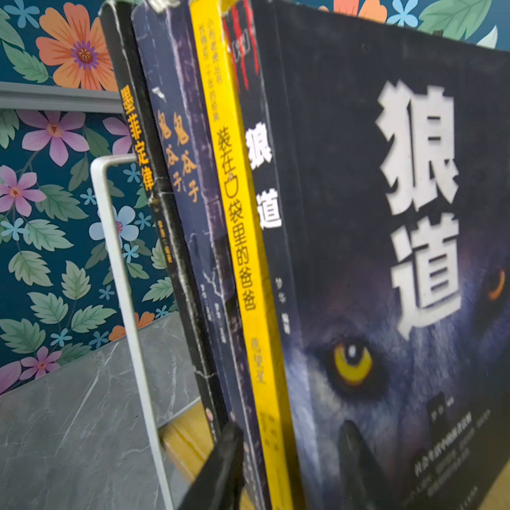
What is the black wolf-cover book located at x=397, y=234's position relative to the fingertips, in the tool frame?
Right: 4.5 cm, up: 4.4 cm, forward: 5.0 cm
